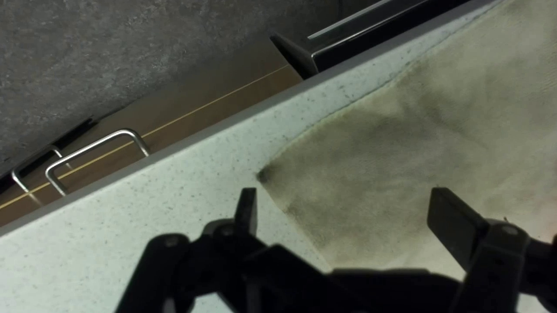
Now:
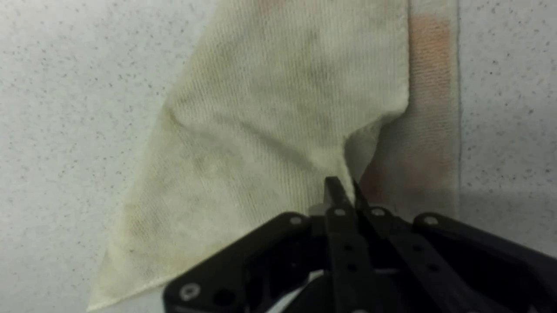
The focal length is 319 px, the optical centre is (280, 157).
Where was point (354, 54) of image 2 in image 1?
out of view
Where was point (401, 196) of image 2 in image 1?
out of view
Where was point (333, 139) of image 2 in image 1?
out of view
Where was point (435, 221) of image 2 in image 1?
on the gripper
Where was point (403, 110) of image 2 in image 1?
out of view
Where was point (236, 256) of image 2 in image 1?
on the gripper
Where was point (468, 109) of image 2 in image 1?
out of view
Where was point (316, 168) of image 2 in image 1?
out of view
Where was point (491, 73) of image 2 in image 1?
out of view
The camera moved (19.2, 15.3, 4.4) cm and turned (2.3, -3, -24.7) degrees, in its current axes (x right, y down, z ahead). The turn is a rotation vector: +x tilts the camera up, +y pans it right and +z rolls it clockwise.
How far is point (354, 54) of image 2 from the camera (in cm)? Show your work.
In image 1: out of view, so can't triangulate
Depth ≈ 17.0 cm
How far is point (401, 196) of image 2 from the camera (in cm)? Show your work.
In image 1: out of view, so can't triangulate
Depth ≈ 19.7 cm
